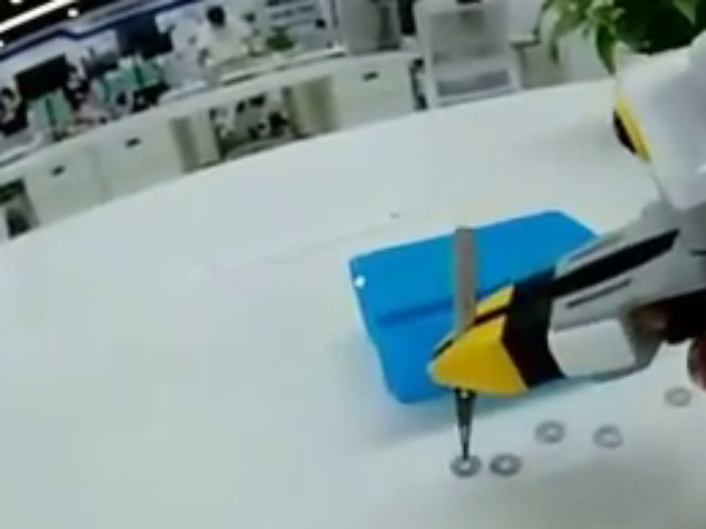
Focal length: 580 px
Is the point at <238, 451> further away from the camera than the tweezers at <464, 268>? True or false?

True

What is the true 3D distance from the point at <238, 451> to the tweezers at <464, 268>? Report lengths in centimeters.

18 cm

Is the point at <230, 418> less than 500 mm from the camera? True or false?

True

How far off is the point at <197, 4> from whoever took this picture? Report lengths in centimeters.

About 490 cm from the camera.

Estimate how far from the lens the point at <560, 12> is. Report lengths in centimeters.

Estimated at 72 cm.

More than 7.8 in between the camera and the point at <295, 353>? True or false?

True

